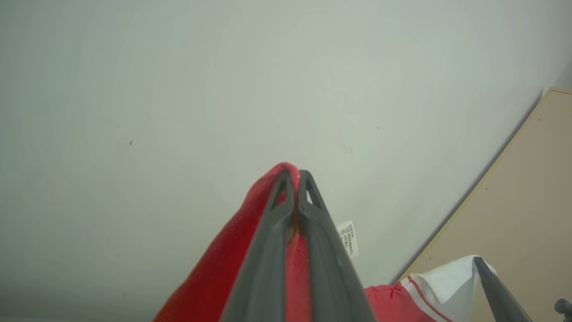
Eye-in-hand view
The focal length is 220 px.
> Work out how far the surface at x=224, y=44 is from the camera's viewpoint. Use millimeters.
367 mm
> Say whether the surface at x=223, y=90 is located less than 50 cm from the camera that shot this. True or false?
true
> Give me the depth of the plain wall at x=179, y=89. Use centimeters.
35.9 cm
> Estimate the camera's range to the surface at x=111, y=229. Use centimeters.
39.4 cm
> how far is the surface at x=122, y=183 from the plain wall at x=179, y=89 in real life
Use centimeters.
19.5 cm
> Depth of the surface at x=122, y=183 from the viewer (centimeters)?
37.4 cm
